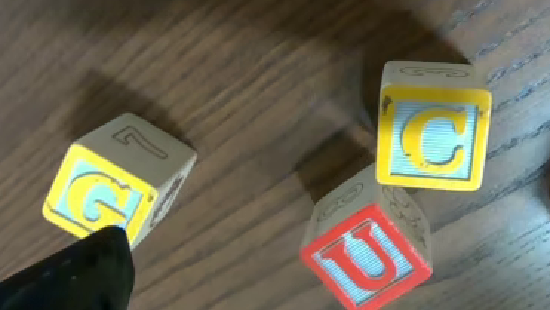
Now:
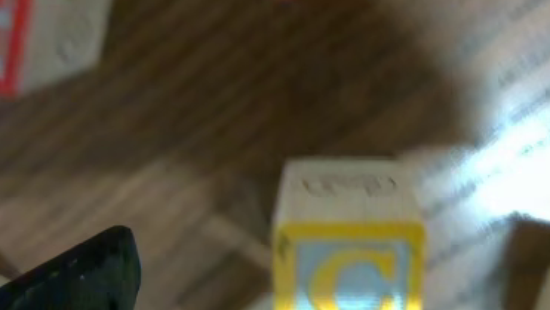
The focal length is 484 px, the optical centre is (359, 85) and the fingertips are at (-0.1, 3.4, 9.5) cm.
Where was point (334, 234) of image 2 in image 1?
[423, 96]
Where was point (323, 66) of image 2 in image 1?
out of view
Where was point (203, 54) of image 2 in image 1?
out of view
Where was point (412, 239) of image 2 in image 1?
[480, 104]
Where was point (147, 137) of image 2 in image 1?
[283, 36]
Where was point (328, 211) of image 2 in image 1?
[418, 81]
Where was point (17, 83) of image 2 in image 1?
out of view
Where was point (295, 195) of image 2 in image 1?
[394, 74]
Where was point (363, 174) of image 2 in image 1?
[444, 68]
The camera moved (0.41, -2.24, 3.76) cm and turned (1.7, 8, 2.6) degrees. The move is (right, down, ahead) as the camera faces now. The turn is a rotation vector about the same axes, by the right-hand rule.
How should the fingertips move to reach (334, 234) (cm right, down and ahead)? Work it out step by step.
Same point in image 1: (423, 96)
Lens distortion: small
Without the rotation = (423, 96) rotated by (-1.7, -8, -2.6) degrees = (356, 109)
Parallax in y = 109 − 234 = -125 px
Pixels from centre = 109 − 85 = 24 px
Depth = (focal length × move down − pixels from centre × move ahead) / parallax = (484 × (-2.24) − 24 × 3.76) / (-125) = (-1084.16 − 90.24) / (-125) = -1174.4 / (-125) = 9.4 cm
Right of the camera = (x − centre x) × depth / focal length = (334 − 359) × 9.4 / 484 = -0.5 cm
Down from the camera = (y − centre y) × depth / focal length = (234 − 85) × 9.4 / 484 = 2.9 cm
Offset = (right, down, depth) − fingertips = (-0.5, 2.9, 9.4) − (-0.1, 3.4, 9.5) = (-0.4, -0.5, -0.1) cm
Would the fingertips close on that exact spot? yes
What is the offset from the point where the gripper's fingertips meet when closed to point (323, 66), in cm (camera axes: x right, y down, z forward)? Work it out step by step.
Same point in image 1: out of view, so can't triangulate
Estimated depth ≈ 11.6 cm
Right of the camera = (x − centre x) × depth / focal length = (323 − 359) × 11.6 / 484 = -0.9 cm
Down from the camera = (y − centre y) × depth / focal length = (66 − 85) × 11.6 / 484 = -0.5 cm
Offset = (right, down, depth) − fingertips = (-0.9, -0.5, 11.6) − (-0.1, 3.4, 9.5) = (-0.8, -3.9, 2.1) cm
Would the fingertips close on that exact spot? no
